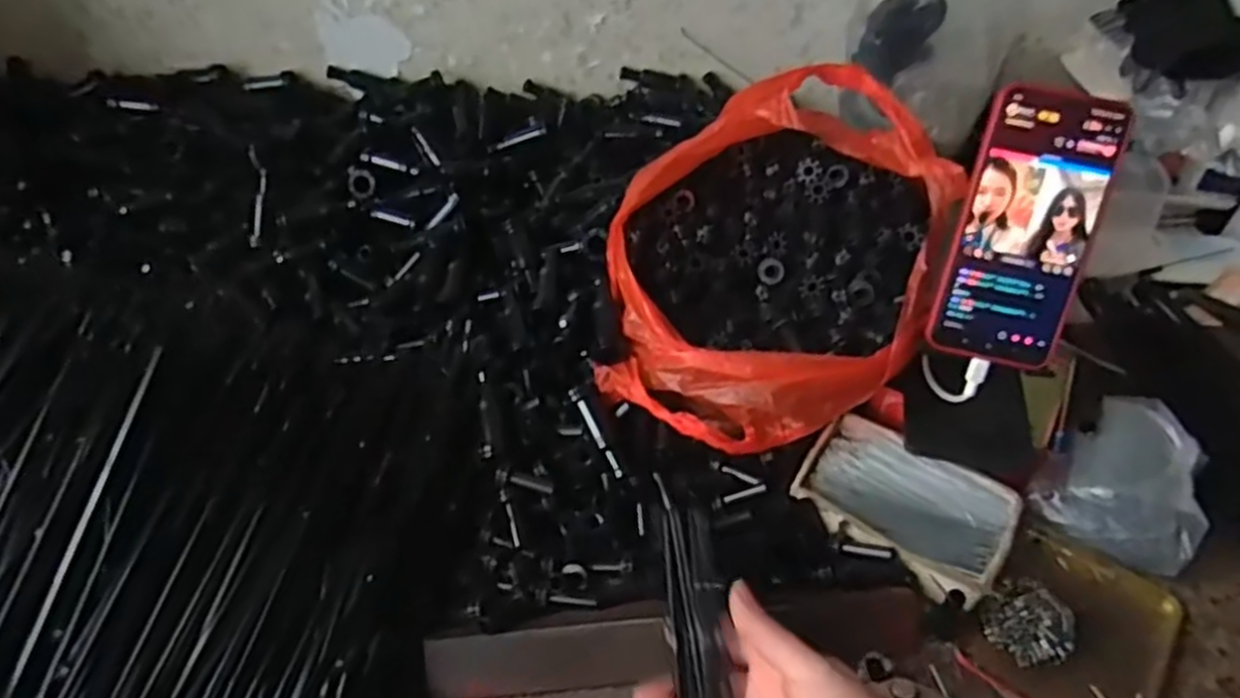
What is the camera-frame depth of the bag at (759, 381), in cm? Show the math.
Edges: (781, 73), (781, 446)
Physical size parallel to the image plane ~ 25.5 cm
Apparent size = 446 - 73 = 373 px
Focal length ~ 760 px
Distance from the camera = focal length * physical size / apparent size = 760 * 25.5 / 373 = 52.0 cm
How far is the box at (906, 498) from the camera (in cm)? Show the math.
Edges: (805, 457), (1004, 563)
Physical size parallel to the image plane ~ 14.6 cm
Apparent size = sqrt((1004 - 805)**2 + (563 - 457)**2) = 225 px
Distance from the camera = focal length * physical size / apparent size = 760 * 14.6 / 225 = 49.3 cm
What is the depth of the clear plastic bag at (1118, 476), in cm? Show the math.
Edges: (1049, 458), (1187, 565)
Physical size parallel to the image plane ~ 11.5 cm
Apparent size = sqrt((1187 - 1049)**2 + (565 - 458)**2) = 175 px
Distance from the camera = focal length * physical size / apparent size = 760 * 11.5 / 175 = 49.9 cm
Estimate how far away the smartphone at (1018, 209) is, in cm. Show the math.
Edges: (1070, 91), (991, 362)
Physical size parallel to the image plane ~ 17.1 cm
Apparent size = sqrt((1070 - 991)**2 + (362 - 91)**2) = 282 px
Distance from the camera = focal length * physical size / apparent size = 760 * 17.1 / 282 = 46.1 cm
